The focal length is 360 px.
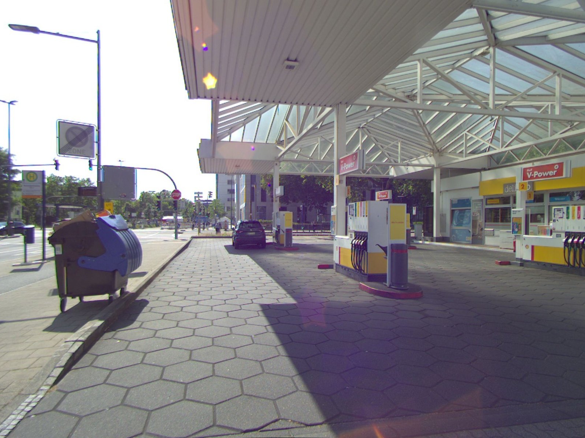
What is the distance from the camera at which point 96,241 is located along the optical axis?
5.87 metres

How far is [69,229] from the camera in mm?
5791

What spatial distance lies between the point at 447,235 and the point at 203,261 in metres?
18.5

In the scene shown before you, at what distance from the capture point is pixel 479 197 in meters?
21.6

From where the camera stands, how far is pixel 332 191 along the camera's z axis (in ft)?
36.8

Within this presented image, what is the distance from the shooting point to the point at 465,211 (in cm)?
2288

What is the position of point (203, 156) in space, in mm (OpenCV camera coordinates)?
(-5418, -3686, 21825)

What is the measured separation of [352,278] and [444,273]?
9.66ft

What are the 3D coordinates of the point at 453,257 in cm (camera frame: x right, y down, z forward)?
(585, 137, 1322)

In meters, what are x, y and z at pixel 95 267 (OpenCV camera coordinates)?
(-3.27, 0.77, 5.91)

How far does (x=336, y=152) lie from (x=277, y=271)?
398cm

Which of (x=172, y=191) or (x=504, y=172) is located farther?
(x=172, y=191)

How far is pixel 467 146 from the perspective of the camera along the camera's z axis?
24395 millimetres

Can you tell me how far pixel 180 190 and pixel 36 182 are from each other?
1771cm

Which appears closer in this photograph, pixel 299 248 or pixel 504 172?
pixel 299 248

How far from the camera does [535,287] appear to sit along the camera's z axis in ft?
26.6

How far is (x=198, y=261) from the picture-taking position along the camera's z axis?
1133 centimetres

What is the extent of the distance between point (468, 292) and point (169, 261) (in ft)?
28.1

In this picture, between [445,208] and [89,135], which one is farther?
[445,208]

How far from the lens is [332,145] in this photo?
11.2 m

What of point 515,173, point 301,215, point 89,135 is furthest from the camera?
point 301,215

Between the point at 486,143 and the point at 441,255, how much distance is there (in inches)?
523

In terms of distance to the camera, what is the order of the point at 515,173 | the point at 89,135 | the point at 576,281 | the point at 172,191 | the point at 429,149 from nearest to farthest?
the point at 576,281 < the point at 89,135 < the point at 515,173 < the point at 429,149 < the point at 172,191
